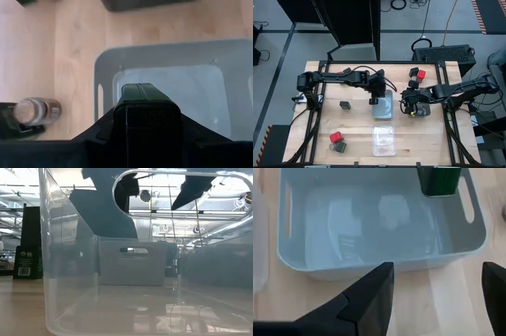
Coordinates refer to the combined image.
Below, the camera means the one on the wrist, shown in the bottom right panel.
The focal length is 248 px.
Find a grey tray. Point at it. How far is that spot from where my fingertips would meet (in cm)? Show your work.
Where the fingertips would meet: at (438, 269), depth ≈ 10.9 cm
Grey tray: at (375, 218), depth ≈ 31.8 cm
Ahead = object depth - fingertip depth = 31.8 - 10.9 = 20.9 cm
Right of the fingertips ≈ -6.1 cm
Down from the fingertips ≈ -3.0 cm
Distance = sqrt(ahead^2 + right^2 + down^2) = sqrt(20.9^2 + (-6.1)^2 + (-3.0)^2) = 22.0 cm
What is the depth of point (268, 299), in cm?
25.8
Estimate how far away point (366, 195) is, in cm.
32.9
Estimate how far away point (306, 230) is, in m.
0.29
